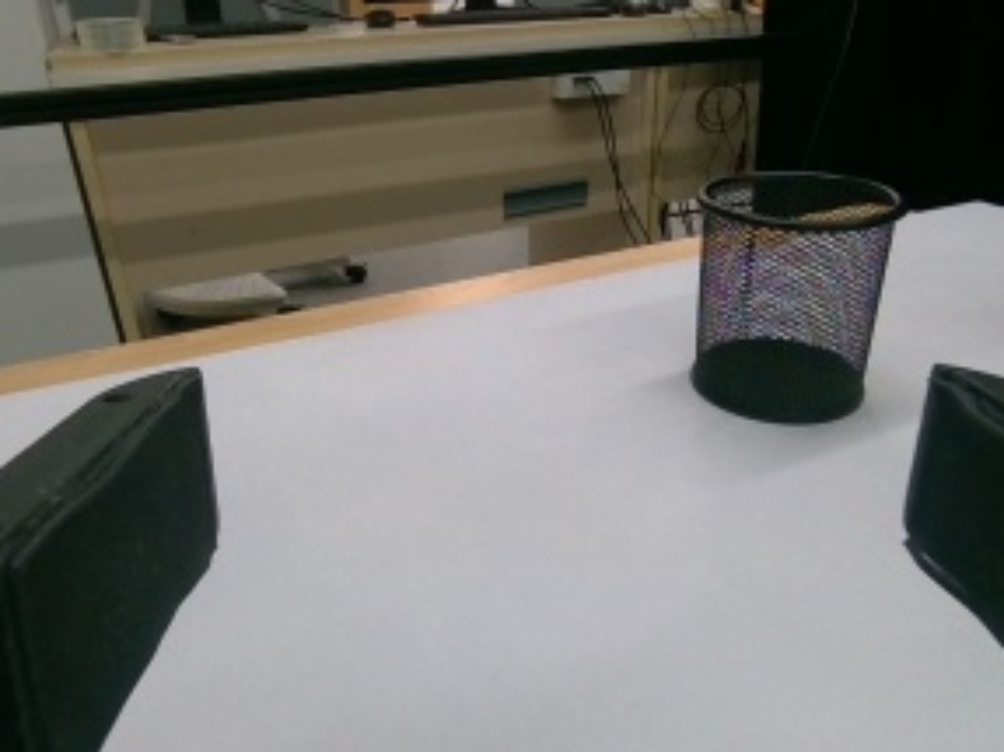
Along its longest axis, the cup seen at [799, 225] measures 12.4 cm.
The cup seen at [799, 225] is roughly 7.5 cm across.
